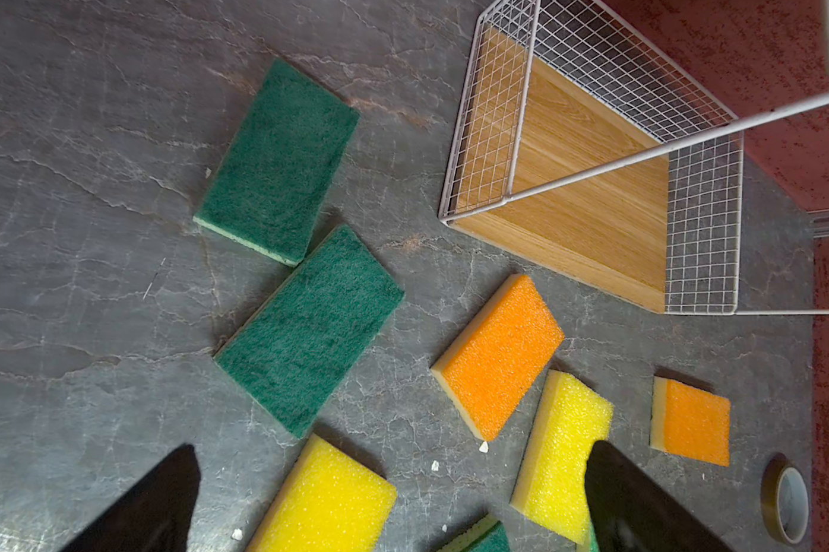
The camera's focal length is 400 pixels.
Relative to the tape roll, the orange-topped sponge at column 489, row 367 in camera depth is closer.
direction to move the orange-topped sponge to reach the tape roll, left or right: right
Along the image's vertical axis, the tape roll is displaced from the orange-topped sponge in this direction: down.
